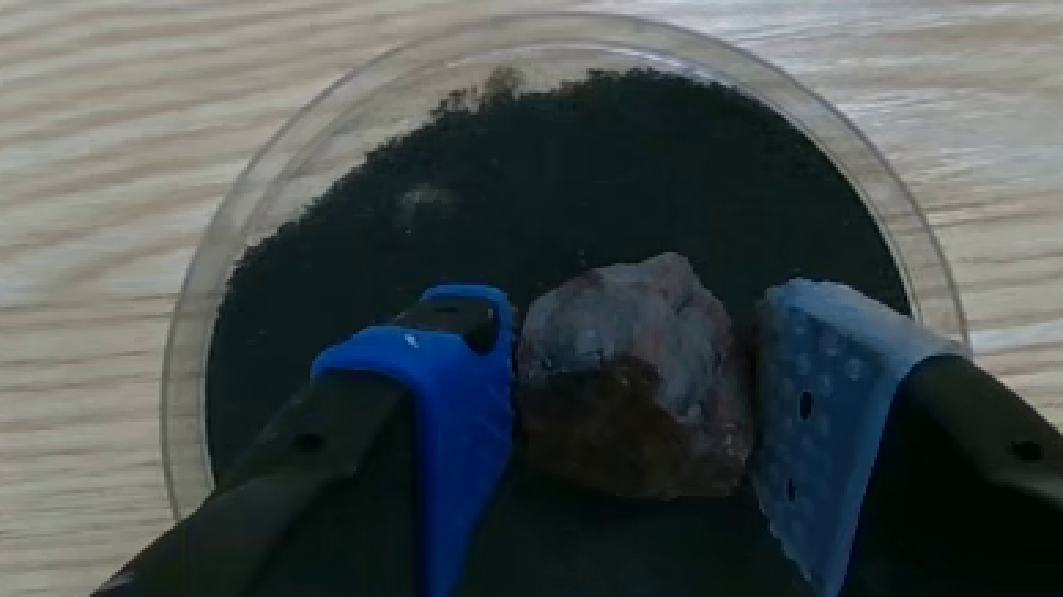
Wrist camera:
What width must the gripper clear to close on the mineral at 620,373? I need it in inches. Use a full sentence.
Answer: In reality, the mineral at 620,373 is 1.2 in wide.
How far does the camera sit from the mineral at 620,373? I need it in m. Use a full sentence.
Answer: In this image, the depth of the mineral at 620,373 is roughly 0.129 m.
